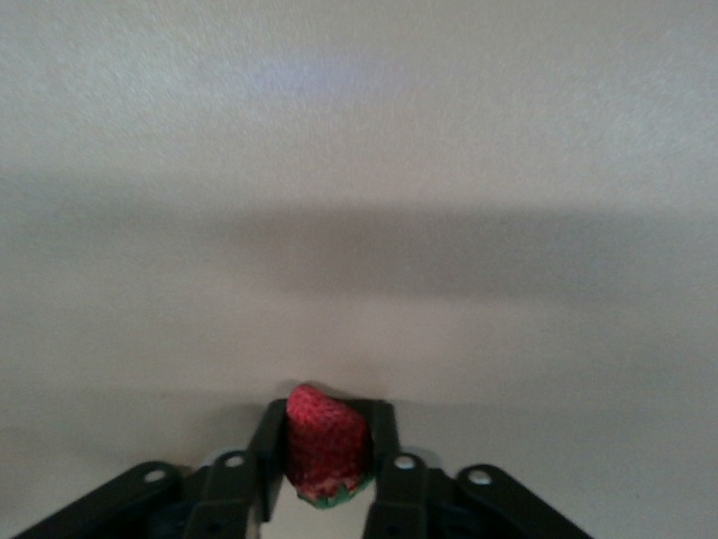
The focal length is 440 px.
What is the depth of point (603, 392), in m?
0.153
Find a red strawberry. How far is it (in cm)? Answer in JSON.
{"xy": [330, 435], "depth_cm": 13.8}
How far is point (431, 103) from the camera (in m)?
0.128
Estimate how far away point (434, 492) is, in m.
0.110
